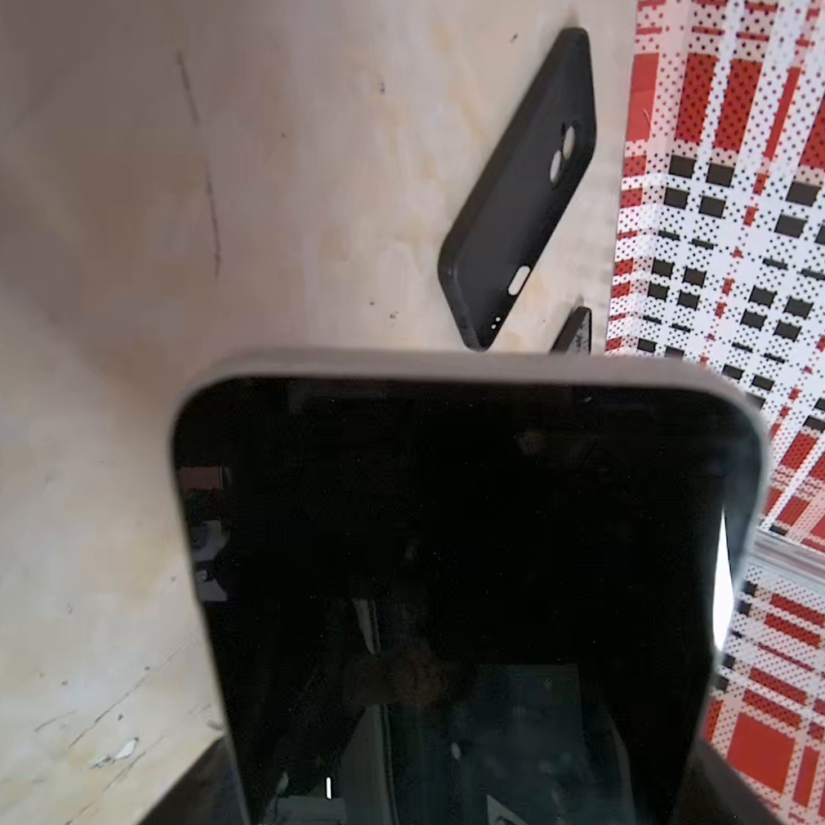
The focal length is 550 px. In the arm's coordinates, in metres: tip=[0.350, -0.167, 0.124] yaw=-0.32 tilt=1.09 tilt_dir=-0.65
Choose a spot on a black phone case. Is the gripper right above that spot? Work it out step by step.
Black phone case: pixel (515, 207)
Where the gripper would land: (45, 519)
Gap right in the image ≈ 0.247 m
Gap up in the image ≈ -0.010 m (measured parallel to the ground, though from here the point appears above the landing spot)
Image right, in the arm's axes = (cos(yaw), sin(yaw)) = (cos(-0.32), sin(-0.32)) = (0.949, -0.315)
Image up, in the arm's axes = (-sin(yaw), cos(yaw)) = (0.315, 0.949)
Move = gap right × image right + gap up × image up = 0.247 × (0.949, -0.315) + (-0.010) × (0.315, 0.949) = (0.231, -0.087) m
Target = tip + move = (0.350, -0.167) + (0.231, -0.087) = (0.581, -0.254) m
Length of the move = √(0.231² + (-0.087)²) = 0.247 m
Lined up (within 0.02 m)? 0.247 ≥ 0.02, so no
